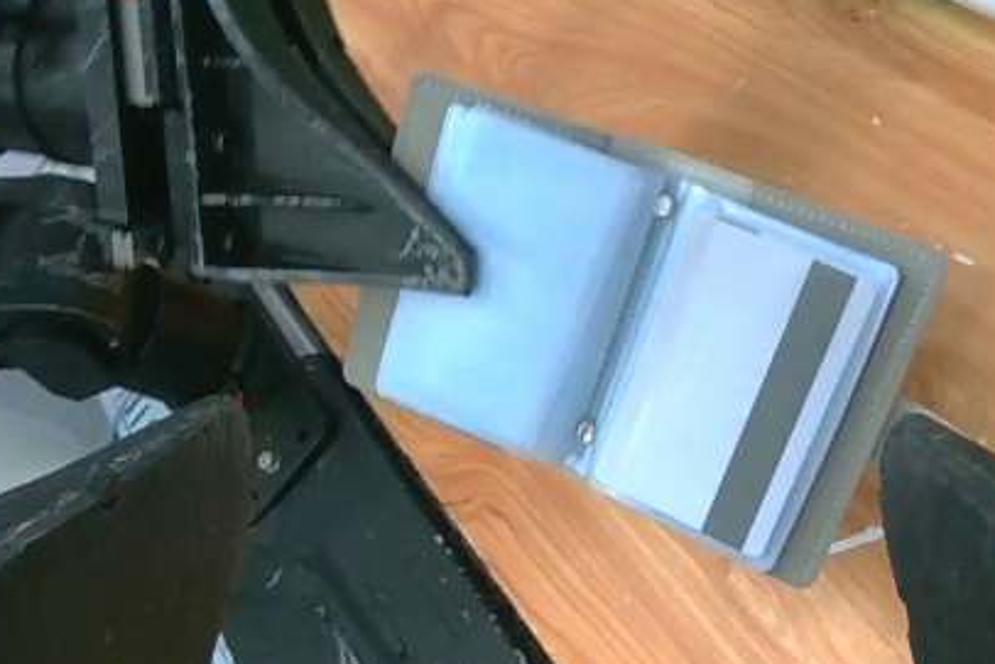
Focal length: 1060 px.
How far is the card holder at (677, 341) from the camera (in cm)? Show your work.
Physical span: about 9.9 cm
Opposite edges: (572, 472), (687, 159)
Span in pixels = sqrt((687 - 572)^2 + (472 - 159)^2) = 333 px
Distance from the camera = focal length * physical span / span in pixels = 1060 * 9.9 / 333 = 31.5 cm
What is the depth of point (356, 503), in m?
0.48
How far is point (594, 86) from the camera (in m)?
0.49
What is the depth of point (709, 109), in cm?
45.4
